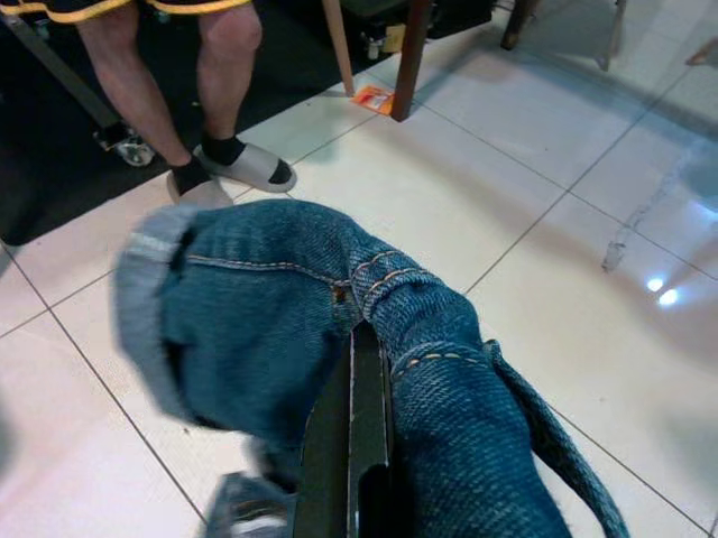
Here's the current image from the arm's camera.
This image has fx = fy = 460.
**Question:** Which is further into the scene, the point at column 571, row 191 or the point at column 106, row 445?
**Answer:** the point at column 571, row 191

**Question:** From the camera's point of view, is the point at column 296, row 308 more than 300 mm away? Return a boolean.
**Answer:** false

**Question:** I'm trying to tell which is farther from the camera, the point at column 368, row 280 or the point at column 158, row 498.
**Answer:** the point at column 158, row 498

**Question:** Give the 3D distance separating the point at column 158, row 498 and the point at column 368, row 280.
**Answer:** 797 mm

